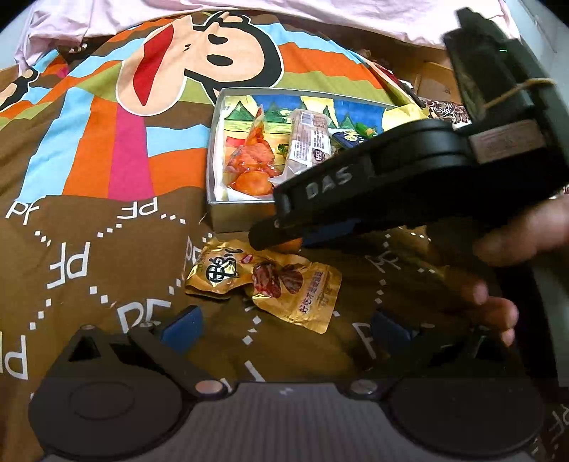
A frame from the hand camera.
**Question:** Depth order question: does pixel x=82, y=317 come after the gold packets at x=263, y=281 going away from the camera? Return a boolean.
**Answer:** false

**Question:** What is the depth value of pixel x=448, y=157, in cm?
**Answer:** 6.4

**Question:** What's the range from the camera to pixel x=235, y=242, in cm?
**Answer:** 19.3

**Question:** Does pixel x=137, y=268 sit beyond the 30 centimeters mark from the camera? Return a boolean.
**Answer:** false

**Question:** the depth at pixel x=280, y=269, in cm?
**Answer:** 17.7

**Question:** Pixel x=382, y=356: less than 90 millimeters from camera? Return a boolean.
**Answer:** false

